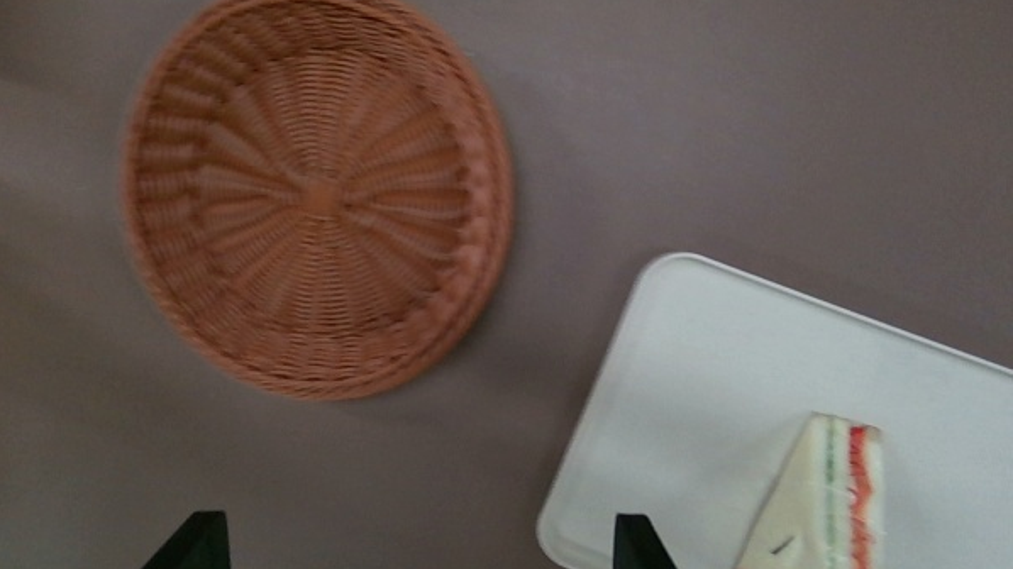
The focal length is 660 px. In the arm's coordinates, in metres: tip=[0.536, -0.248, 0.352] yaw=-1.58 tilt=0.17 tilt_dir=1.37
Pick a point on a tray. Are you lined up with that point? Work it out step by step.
Tray: pixel (675, 405)
Spot straight below the gripper: (531, 317)
Error right in the picture ≈ 0.109 m
Error up in the picture ≈ -0.066 m
Picture right, in the arm's axes = (cos(yaw), sin(yaw)) = (cos(-1.58), sin(-1.58)) = (-0.009, -1.000)
Picture up, in the arm's axes = (-sin(yaw), cos(yaw)) = (1.000, -0.009)
Move = error right × picture right + error up × picture up = 0.109 × (-0.009, -1.000) + (-0.066) × (1.000, -0.009) = (-0.067, -0.108) m
New position = tip + move = (0.536, -0.248) + (-0.067, -0.108) = (0.469, -0.356) m
Distance to move = √((-0.067)² + (-0.108)²) = 0.127 m
Lined up (within 0.02 m)? 0.127 ≥ 0.02, so no
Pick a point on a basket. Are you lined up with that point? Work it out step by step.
Basket: pixel (321, 188)
Spot straight below the gripper: (531, 317)
Error right in the picture ≈ -0.157 m
Error up in the picture ≈ 0.101 m
Picture right, in the arm's axes = (cos(yaw), sin(yaw)) = (cos(-1.58), sin(-1.58)) = (-0.009, -1.000)
Picture up, in the arm's axes = (-sin(yaw), cos(yaw)) = (1.000, -0.009)
Move = error right × picture right + error up × picture up = -0.157 × (-0.009, -1.000) + 0.101 × (1.000, -0.009) = (0.102, 0.156) m
New position = tip + move = (0.536, -0.248) + (0.102, 0.156) = (0.638, -0.092) m
Distance to move = √(0.102² + 0.156²) = 0.186 m
Lined up (within 0.02 m)? 0.186 ≥ 0.02, so no
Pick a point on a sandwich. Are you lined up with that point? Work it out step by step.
Sandwich: pixel (825, 513)
Spot straight below the gripper: (531, 317)
Error right in the picture ≈ 0.220 m
Error up in the picture ≈ -0.147 m
Picture right, in the arm's axes = (cos(yaw), sin(yaw)) = (cos(-1.58), sin(-1.58)) = (-0.009, -1.000)
Picture up, in the arm's axes = (-sin(yaw), cos(yaw)) = (1.000, -0.009)
Move = error right × picture right + error up × picture up = 0.220 × (-0.009, -1.000) + (-0.147) × (1.000, -0.009) = (-0.149, -0.219) m
New position = tip + move = (0.536, -0.248) + (-0.149, -0.219) = (0.387, -0.467) m
Distance to move = √((-0.149)² + (-0.219)²) = 0.265 m
Lined up (within 0.02 m)? 0.265 ≥ 0.02, so no
